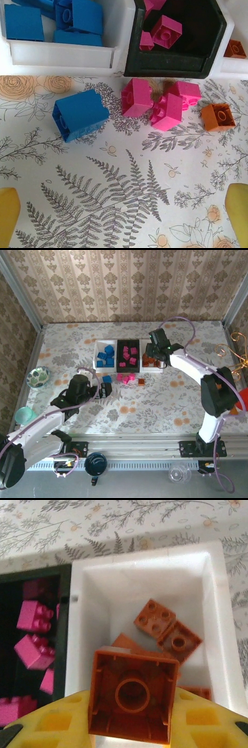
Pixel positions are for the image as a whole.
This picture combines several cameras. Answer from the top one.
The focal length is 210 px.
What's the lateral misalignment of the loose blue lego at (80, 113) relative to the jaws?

Left: 1.4 in.

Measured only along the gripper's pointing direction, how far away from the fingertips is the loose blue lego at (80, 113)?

3.8 in.

